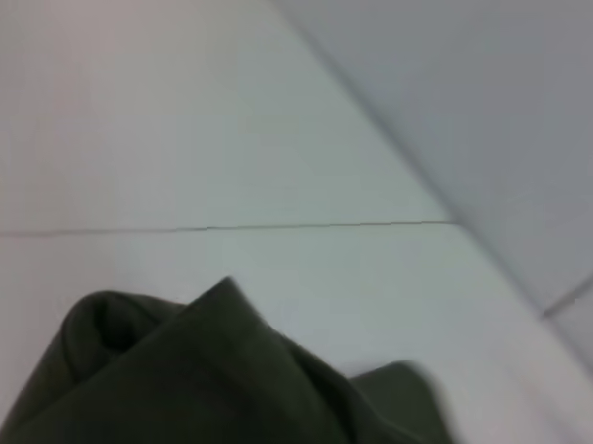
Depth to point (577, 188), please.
~0.754 meters

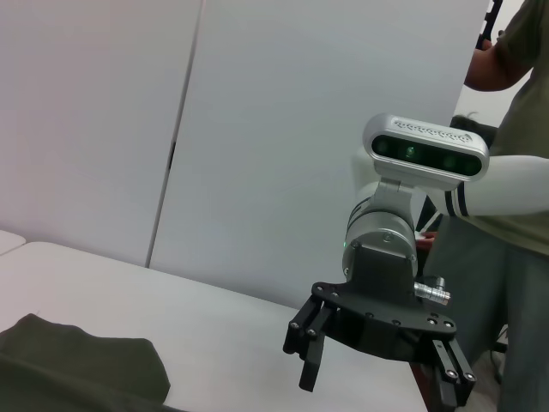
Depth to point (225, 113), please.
~0.776 meters

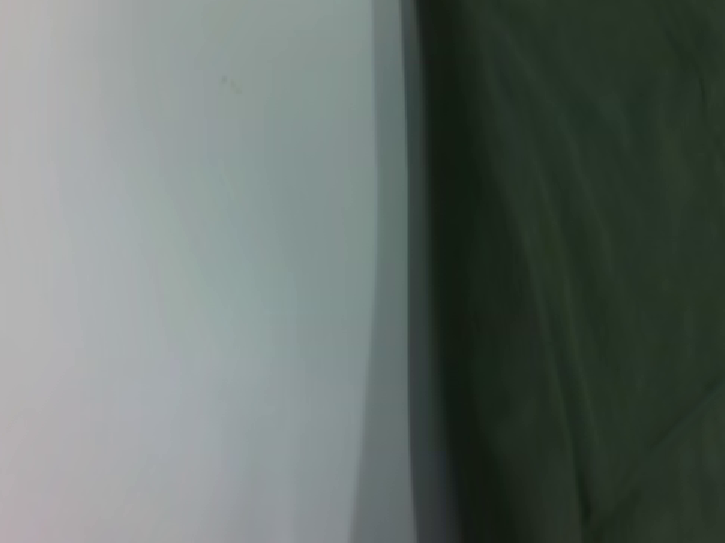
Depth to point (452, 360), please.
~0.215 meters

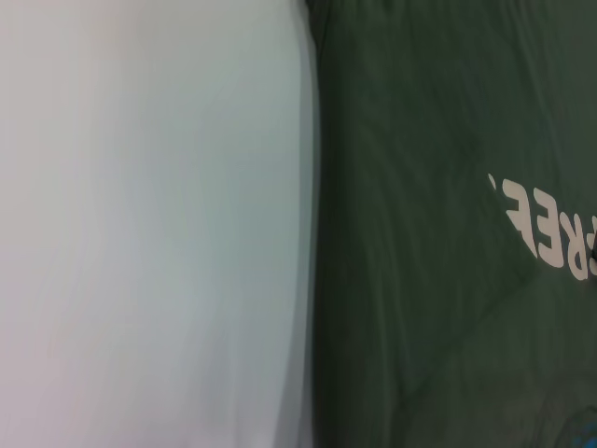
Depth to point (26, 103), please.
~0.181 meters

